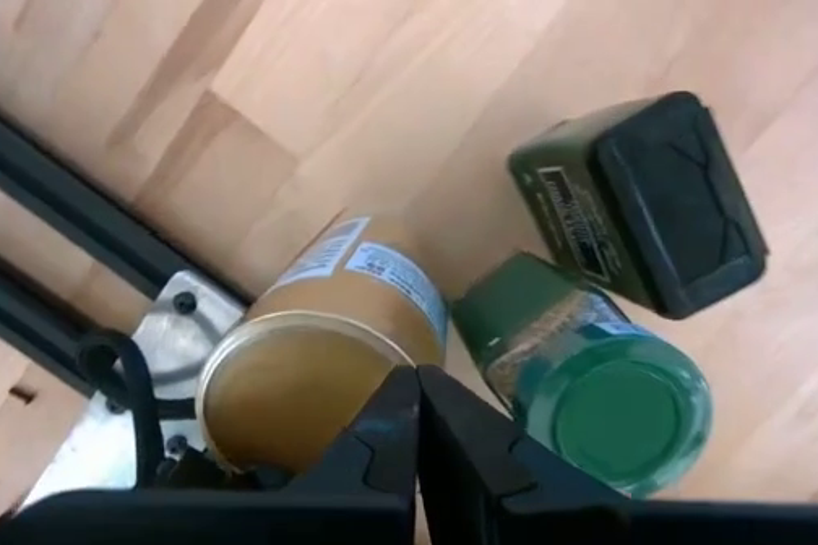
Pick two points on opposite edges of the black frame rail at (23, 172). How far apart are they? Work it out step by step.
Actual span ~ 2.2 cm
Edges: (9, 193), (42, 147)
Apparent span = sqrt((42 - 9)**2 + (193 - 147)**2) = 57 px
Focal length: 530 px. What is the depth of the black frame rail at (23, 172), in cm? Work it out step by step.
Depth = focal length * actual span / apparent span = 530 * 2.2 / 57 = 20.5 cm
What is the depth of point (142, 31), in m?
0.202
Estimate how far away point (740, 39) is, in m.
0.192
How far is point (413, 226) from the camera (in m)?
0.217
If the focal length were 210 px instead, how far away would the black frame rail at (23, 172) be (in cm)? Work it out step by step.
Depth = focal length * actual span / apparent span = 210 * 2.2 / 57 = 8.1 cm
